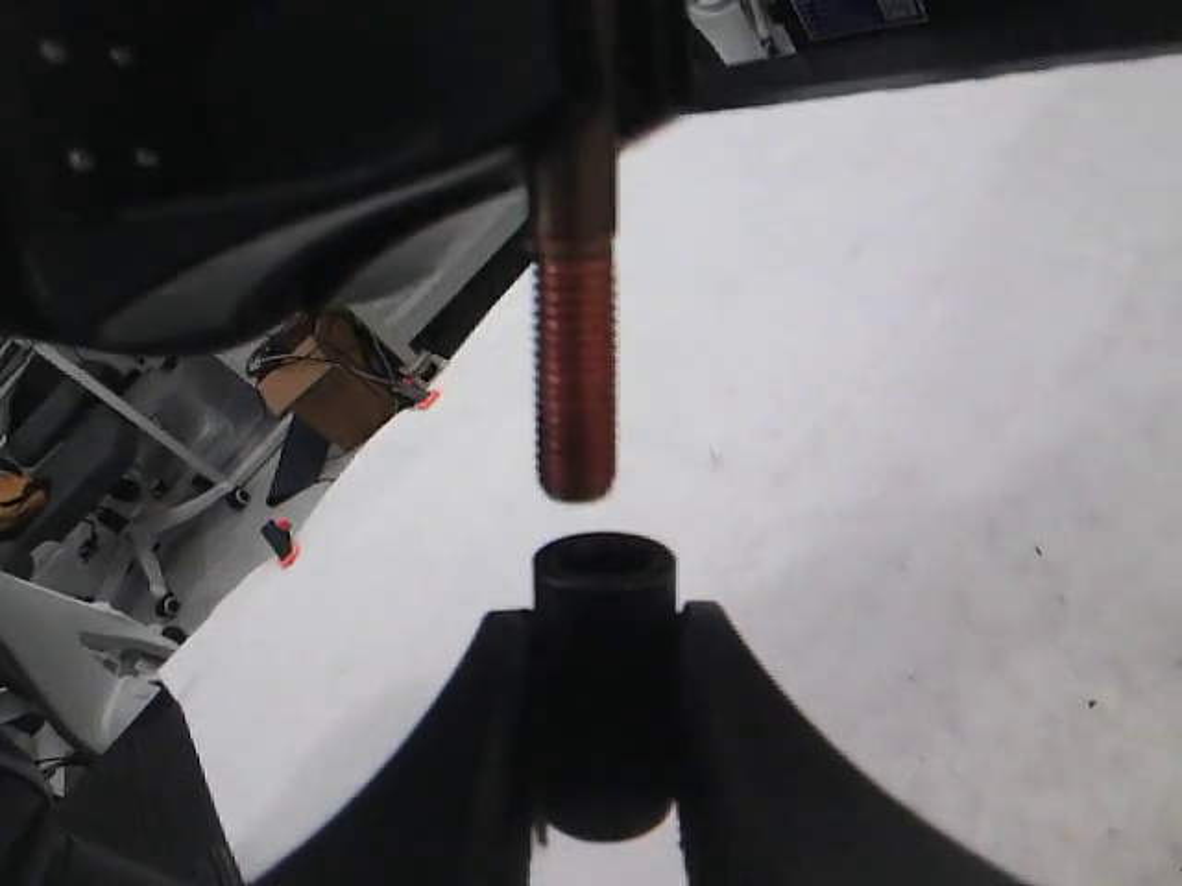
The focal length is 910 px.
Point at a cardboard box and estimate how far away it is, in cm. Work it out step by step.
Position in the image: (314, 383)
Edges: (275, 413), (366, 364)
Apparent span = √((366 - 275)² + (413 - 364)²) = 103 px
Real span ≈ 25.3 cm
Depth = focal length · real span / apparent span = 910 · 25.3 / 103 = 223.5 cm
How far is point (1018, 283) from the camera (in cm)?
43.5
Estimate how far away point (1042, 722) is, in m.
0.29
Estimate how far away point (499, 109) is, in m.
0.09
